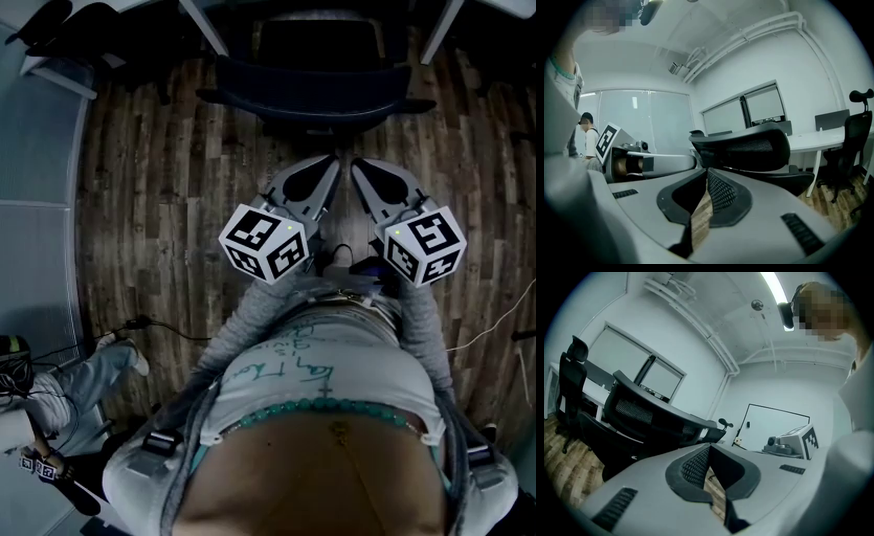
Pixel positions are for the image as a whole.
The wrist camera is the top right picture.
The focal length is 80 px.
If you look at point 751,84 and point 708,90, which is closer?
point 751,84

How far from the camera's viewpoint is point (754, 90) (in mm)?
1390

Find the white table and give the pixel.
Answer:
[817,137]

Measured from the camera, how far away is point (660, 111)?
5.566 ft

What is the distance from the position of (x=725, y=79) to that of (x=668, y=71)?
173.6 centimetres

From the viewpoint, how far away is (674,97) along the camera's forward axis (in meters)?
1.98

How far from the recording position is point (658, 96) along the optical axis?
1.68 metres

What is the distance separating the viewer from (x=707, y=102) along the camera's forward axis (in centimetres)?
215.6

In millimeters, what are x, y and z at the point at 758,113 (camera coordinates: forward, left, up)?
(1447, -1024, 373)

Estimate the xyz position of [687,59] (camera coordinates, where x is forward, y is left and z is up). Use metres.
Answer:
(1.690, 0.585, 2.002)

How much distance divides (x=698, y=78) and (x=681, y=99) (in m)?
0.94

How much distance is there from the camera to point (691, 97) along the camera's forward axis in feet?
7.72

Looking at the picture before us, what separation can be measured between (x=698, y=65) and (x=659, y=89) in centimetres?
116.6

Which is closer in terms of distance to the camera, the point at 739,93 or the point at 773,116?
the point at 773,116

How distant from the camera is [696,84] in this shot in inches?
94.71

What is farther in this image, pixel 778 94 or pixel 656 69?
pixel 656 69

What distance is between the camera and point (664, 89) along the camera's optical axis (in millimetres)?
1787

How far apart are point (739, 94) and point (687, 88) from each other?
64.36 inches
